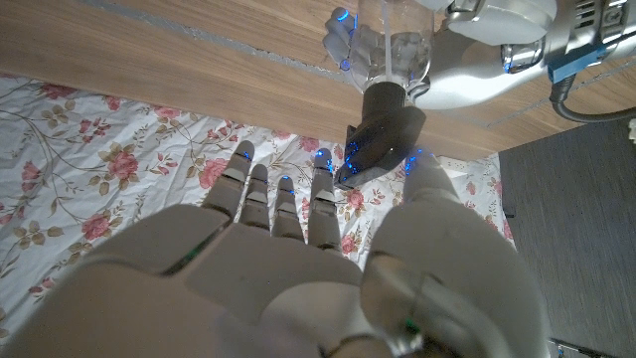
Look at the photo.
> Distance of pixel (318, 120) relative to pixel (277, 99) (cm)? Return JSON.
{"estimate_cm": 12.4}
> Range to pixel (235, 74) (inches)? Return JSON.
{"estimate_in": 16.8}
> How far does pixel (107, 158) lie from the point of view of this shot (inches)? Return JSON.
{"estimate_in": 19.3}
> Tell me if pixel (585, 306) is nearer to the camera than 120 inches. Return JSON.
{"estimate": true}
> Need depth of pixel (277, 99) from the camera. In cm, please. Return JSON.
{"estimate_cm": 50.4}
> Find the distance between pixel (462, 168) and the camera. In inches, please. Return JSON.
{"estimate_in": 33.0}
